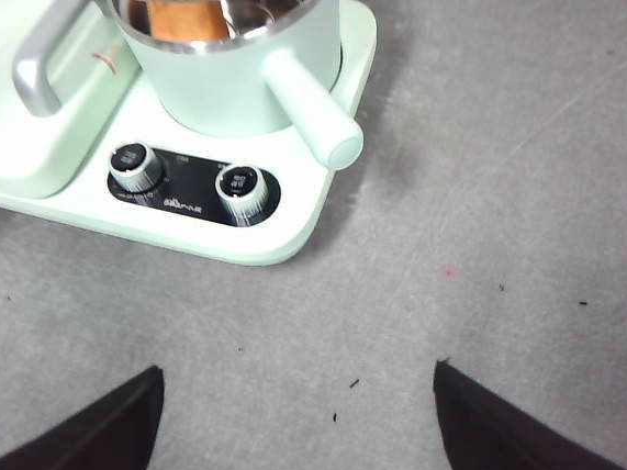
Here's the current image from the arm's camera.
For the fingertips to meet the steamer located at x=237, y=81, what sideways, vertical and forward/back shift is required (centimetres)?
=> Travel 3.9 cm left, 6.5 cm up and 23.8 cm forward.
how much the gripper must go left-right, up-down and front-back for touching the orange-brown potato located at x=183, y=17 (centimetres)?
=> 7.4 cm left, 10.4 cm up and 25.9 cm forward in the gripper frame.
